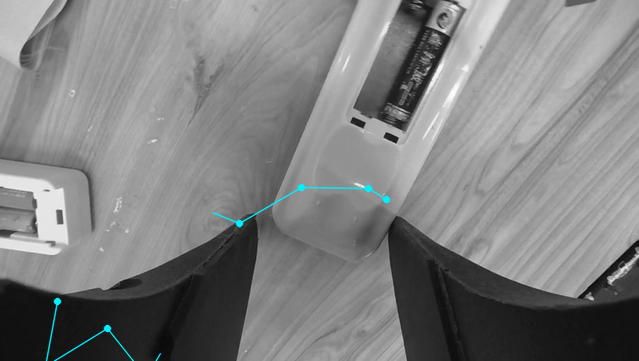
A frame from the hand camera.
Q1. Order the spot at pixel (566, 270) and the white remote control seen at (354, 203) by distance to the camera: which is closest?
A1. white remote control seen at (354, 203)

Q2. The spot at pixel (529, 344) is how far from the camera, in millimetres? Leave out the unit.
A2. 54

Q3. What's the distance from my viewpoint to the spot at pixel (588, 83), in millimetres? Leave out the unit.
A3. 132

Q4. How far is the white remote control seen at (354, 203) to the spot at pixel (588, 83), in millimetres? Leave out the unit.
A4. 108

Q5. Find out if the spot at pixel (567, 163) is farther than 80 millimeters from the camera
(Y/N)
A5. Y

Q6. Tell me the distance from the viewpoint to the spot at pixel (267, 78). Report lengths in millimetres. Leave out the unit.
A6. 138

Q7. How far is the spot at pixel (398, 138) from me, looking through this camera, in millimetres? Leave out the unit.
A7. 123

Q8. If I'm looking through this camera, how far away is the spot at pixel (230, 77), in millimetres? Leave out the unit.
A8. 138

